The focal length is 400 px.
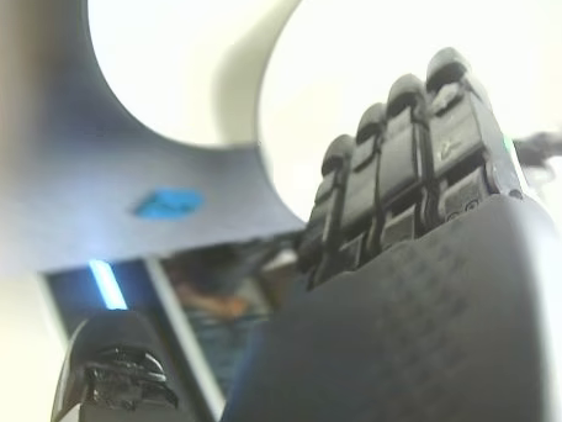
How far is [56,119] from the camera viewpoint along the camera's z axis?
0.185 meters

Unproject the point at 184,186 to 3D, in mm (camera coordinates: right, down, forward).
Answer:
(-67, -17, 297)

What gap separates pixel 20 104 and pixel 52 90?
0.013 m

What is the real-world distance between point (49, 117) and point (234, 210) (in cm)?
21.6

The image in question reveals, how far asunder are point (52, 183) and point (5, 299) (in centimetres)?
38.1

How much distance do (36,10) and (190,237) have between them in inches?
10.70

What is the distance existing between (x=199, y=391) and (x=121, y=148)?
17.21 inches

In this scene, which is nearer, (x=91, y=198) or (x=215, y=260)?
(x=91, y=198)

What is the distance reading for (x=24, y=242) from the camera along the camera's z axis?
262mm

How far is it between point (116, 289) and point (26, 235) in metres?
0.350

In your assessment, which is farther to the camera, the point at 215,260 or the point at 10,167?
the point at 215,260

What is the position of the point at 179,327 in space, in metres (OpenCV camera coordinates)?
(-0.141, 0.164, 0.604)

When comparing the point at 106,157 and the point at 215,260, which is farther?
the point at 215,260

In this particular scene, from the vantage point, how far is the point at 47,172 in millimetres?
214

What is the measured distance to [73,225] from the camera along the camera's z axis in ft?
0.892

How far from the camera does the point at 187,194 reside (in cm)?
30.5

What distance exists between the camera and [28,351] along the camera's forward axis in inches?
20.03

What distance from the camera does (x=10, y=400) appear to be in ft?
1.610

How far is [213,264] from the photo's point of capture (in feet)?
4.959

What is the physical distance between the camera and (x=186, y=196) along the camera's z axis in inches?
11.93

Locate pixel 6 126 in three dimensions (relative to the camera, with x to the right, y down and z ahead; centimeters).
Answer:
(-10.8, -3.4, 17.6)
